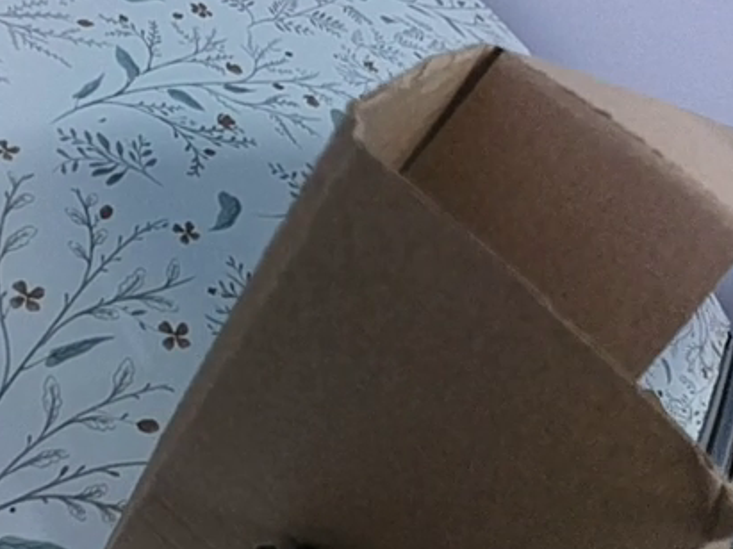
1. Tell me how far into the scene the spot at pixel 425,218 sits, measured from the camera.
It's 6.8cm away.
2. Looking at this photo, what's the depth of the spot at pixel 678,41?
67.3cm or so.
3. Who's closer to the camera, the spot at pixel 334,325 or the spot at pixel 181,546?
The spot at pixel 334,325 is closer.
